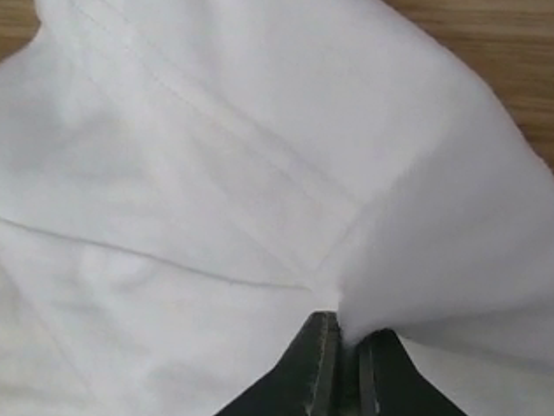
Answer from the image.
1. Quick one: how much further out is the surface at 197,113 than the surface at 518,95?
4.6 cm.
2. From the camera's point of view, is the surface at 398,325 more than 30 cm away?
No.
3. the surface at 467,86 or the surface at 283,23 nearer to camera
The surface at 467,86.
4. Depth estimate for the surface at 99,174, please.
20.2 cm.
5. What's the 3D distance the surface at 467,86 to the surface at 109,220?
11.1 cm.
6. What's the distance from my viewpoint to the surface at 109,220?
20.3 cm.
